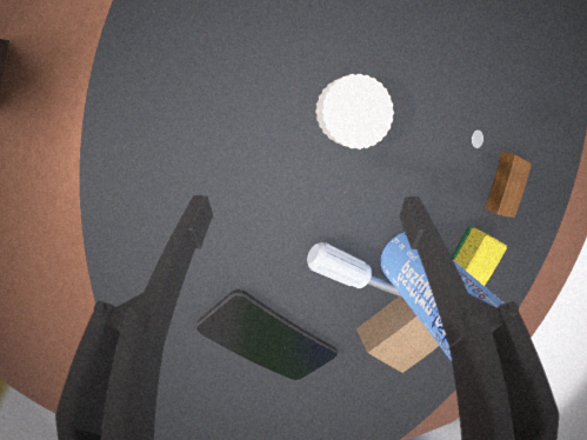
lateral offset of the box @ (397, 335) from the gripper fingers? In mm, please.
Right 88 millimetres
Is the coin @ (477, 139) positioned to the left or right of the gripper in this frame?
Right
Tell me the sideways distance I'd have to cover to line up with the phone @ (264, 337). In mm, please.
Left 48 millimetres
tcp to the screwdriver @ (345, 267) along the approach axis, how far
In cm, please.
Around 3.8 centimetres
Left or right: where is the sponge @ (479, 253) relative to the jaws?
Right
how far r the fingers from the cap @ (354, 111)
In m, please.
Around 0.089 metres
